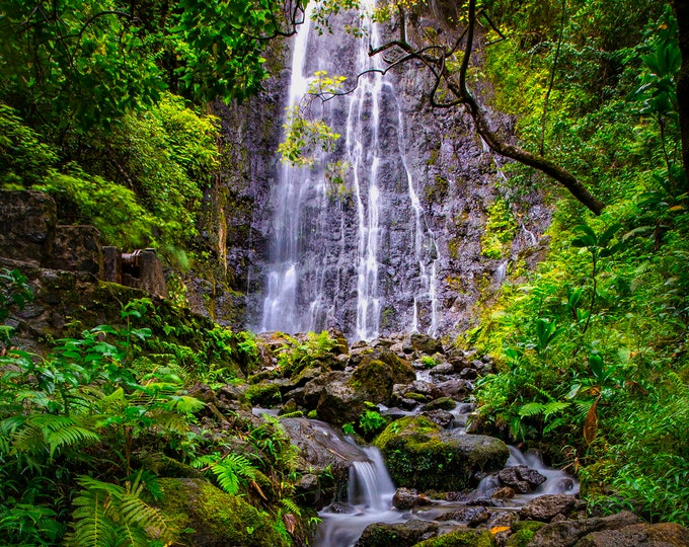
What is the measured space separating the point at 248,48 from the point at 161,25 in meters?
11.3

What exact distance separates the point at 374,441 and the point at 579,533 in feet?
10.0

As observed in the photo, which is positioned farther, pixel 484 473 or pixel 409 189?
pixel 409 189

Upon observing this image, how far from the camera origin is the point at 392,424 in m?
5.33

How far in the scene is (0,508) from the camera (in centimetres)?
171

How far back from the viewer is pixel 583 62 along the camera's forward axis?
1166 centimetres

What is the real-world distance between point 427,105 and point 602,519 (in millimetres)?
19475

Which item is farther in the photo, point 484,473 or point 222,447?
point 484,473

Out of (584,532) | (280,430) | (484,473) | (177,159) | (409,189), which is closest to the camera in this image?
(584,532)

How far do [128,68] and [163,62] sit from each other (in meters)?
10.4

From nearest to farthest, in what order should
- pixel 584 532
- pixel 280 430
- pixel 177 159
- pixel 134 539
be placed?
pixel 134 539 → pixel 584 532 → pixel 280 430 → pixel 177 159

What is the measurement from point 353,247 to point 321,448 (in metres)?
14.5

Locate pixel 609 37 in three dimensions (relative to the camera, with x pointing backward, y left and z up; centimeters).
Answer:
(-1127, -692, 615)

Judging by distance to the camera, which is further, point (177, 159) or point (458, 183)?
point (458, 183)

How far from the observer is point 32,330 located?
3469 millimetres

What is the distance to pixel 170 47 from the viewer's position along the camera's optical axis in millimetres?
8898

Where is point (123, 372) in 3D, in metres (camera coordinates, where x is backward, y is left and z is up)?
(-2.22, 1.14, -0.51)

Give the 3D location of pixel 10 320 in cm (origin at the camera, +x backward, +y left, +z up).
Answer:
(-332, 257, -36)

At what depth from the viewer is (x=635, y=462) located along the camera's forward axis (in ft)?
10.0

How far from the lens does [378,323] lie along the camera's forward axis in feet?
54.8

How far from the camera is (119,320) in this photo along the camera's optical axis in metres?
4.25

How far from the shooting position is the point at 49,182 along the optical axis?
5.86m

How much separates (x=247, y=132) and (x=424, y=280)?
1067 cm
